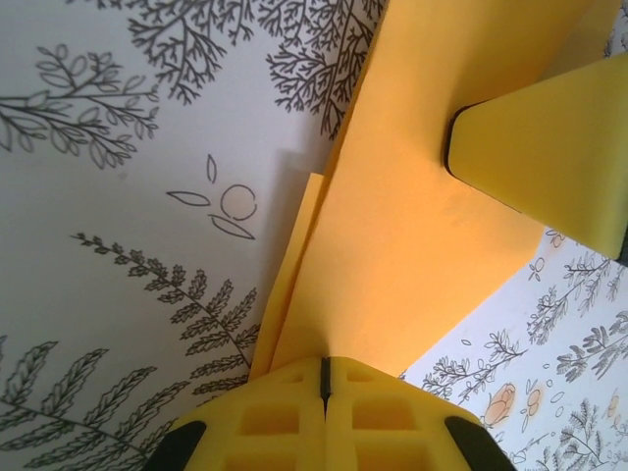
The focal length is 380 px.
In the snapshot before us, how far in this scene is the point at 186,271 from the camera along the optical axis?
0.242ft

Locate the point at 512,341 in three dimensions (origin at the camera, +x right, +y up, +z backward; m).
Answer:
(0.074, -0.040, -0.144)

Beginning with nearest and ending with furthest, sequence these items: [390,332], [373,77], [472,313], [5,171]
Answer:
[5,171] < [373,77] < [390,332] < [472,313]

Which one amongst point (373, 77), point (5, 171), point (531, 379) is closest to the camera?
point (5, 171)

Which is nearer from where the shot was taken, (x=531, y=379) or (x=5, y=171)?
(x=5, y=171)

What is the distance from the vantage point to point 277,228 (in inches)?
3.22

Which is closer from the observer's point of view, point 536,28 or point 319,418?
point 319,418

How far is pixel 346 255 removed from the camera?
0.09 meters

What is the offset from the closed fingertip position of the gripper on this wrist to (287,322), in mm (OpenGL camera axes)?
(-9, 15, 7)

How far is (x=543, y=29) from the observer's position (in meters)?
0.10

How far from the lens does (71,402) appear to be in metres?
0.07

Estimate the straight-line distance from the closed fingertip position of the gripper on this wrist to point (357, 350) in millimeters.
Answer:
12

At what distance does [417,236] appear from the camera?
0.325 feet

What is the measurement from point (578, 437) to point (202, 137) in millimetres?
244

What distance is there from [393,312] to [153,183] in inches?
2.69

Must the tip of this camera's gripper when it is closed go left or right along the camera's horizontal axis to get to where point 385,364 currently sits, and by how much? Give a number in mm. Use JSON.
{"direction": "right", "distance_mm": 17}

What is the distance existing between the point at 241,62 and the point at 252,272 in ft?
0.14

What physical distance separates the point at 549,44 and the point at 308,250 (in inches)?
3.40

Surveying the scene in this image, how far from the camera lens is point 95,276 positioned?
0.07 m

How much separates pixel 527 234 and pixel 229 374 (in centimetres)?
10.5

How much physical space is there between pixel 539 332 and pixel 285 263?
0.12 metres

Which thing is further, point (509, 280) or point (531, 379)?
point (531, 379)

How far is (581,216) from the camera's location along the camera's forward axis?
0.07 m

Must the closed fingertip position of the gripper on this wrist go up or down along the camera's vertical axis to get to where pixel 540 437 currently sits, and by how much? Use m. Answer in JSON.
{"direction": "down", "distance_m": 0.060}

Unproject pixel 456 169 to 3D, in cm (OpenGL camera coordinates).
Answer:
(3.2, 1.6, -8.9)

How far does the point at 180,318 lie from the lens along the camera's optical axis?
75 mm

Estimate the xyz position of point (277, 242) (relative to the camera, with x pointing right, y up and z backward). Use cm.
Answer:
(-0.9, -0.1, -8.3)
